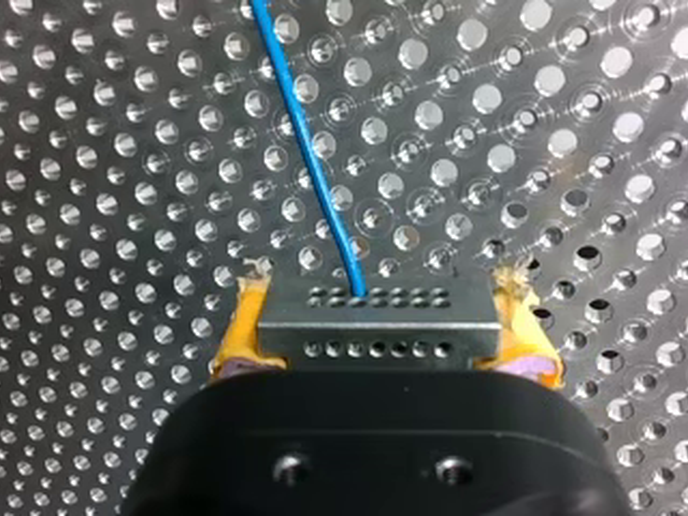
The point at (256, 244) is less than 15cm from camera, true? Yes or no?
no
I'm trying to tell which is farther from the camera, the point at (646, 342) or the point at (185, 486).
point at (646, 342)
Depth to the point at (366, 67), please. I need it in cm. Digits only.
22.0
